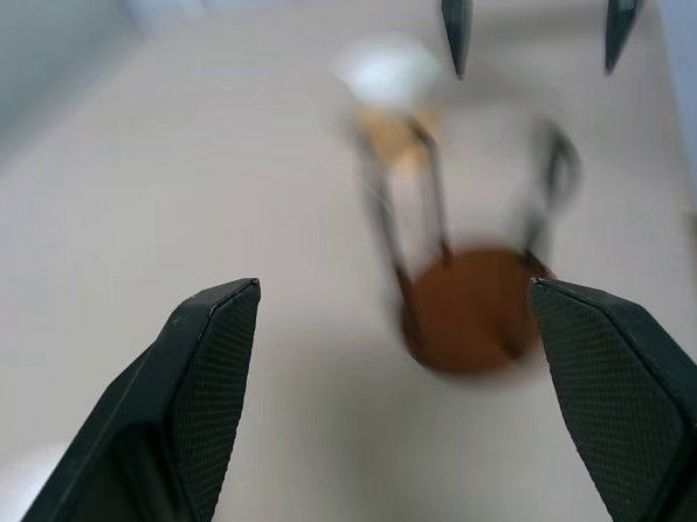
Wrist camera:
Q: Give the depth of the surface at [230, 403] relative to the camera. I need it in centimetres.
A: 8.2 centimetres.
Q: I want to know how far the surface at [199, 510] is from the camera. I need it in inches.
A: 2.7 inches.
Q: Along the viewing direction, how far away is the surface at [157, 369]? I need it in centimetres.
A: 6.4 centimetres.
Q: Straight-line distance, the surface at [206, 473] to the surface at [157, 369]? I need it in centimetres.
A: 1.9 centimetres.
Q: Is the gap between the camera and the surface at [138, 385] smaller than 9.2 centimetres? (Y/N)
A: Y.
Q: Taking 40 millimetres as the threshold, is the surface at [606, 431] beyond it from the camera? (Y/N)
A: Y.
